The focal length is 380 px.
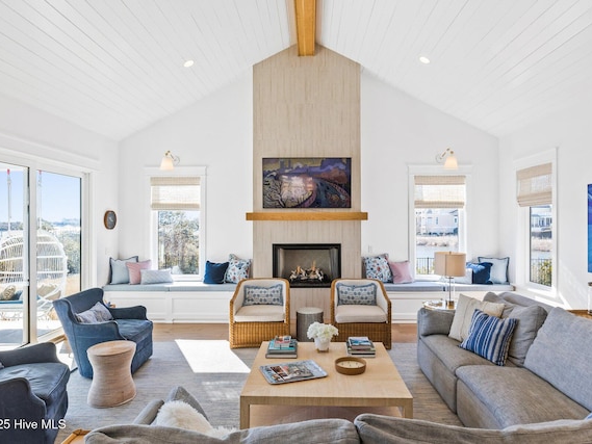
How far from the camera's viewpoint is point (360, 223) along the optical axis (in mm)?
5639

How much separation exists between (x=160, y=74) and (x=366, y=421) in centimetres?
473

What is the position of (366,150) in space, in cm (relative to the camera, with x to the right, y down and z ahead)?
(113, -114, 609)

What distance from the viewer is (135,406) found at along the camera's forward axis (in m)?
3.13

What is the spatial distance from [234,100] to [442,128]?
3.33 meters

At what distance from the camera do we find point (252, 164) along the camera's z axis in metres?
6.09

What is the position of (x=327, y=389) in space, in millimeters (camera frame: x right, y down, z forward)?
(213, 1136, 2605)

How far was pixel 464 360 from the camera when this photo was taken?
2906 mm

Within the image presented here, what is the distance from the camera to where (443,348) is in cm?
321

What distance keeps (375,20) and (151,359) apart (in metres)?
4.47

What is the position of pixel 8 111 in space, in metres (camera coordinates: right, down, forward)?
(-2.78, -1.07, 3.79)

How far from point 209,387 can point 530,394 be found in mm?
2517

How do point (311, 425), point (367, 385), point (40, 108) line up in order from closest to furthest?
point (311, 425)
point (367, 385)
point (40, 108)

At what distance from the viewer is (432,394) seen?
3234mm

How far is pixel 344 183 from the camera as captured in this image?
18.2 ft

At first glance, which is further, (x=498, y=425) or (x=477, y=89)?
(x=477, y=89)

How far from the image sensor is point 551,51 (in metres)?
3.41

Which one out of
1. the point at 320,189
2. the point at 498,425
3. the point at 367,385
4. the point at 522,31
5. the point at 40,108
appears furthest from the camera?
the point at 320,189

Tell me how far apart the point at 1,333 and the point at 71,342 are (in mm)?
1013

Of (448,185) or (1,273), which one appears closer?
(1,273)

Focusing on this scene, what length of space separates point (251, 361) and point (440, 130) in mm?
4452

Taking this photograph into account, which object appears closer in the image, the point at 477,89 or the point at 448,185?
the point at 477,89

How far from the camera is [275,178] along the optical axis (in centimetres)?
559
